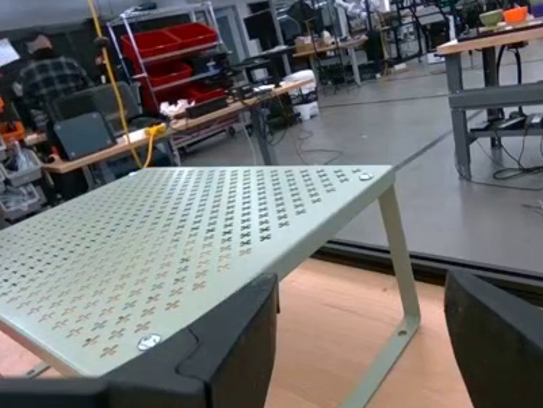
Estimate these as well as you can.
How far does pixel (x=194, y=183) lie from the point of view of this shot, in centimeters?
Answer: ~39.9 cm
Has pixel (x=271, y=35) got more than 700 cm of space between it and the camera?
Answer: No
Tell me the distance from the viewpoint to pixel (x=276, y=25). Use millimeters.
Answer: ~4421 mm
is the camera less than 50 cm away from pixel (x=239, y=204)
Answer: Yes
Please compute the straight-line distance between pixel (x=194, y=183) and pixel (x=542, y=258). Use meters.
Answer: ~1.580 m
